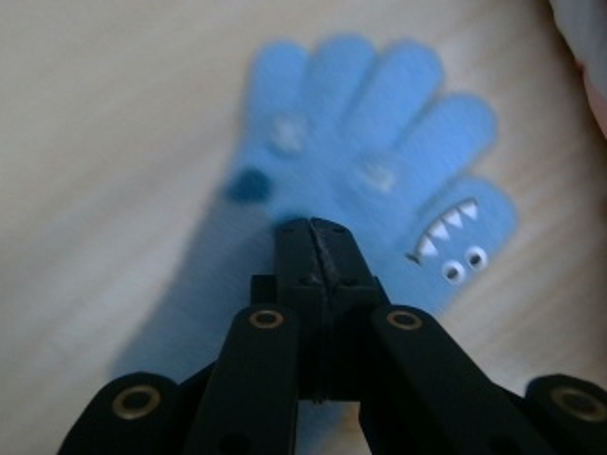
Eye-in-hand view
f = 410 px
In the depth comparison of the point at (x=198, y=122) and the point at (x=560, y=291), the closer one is the point at (x=560, y=291).
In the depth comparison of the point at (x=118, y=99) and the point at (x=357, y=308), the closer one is the point at (x=357, y=308).
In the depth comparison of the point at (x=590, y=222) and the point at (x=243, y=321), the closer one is the point at (x=243, y=321).
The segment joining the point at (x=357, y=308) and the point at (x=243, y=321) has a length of 2 cm.
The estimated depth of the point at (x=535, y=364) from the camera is 11 cm.
